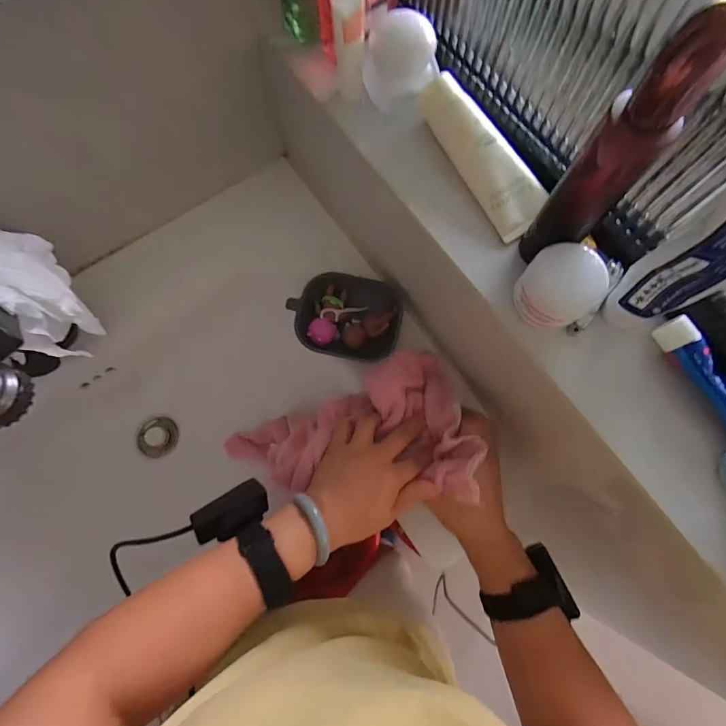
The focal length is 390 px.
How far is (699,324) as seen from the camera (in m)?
0.313

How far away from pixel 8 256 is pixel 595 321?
1.537ft

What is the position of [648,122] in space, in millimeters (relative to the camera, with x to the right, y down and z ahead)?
(156, -130, 221)

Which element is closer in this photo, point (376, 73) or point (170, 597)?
point (170, 597)

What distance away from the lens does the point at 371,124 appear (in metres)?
0.386

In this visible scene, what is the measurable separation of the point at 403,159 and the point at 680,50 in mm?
222

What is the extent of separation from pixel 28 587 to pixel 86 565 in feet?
0.194

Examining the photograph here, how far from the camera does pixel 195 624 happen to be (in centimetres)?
28.4

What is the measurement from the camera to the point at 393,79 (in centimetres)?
37.5

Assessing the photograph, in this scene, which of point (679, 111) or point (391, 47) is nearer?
point (679, 111)

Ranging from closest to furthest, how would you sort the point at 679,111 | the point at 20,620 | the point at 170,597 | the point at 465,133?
1. the point at 679,111
2. the point at 170,597
3. the point at 465,133
4. the point at 20,620

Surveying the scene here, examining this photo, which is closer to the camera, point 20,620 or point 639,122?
point 639,122

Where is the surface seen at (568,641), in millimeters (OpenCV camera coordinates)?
(177, 241, 333)

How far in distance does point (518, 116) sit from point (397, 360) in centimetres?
25.6

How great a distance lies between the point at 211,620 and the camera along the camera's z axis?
29.0 cm

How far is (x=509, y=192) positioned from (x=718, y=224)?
0.526 ft

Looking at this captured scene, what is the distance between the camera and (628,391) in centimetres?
31.7

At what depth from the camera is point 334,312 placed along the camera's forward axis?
18.54 inches

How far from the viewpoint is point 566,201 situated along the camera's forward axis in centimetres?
29.0

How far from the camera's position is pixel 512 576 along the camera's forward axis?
0.352m

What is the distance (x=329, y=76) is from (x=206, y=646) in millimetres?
514

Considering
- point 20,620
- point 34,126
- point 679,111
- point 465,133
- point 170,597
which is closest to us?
point 679,111

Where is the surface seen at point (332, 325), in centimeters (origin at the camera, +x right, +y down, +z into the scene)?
(-3.7, -4.4, 47.0)
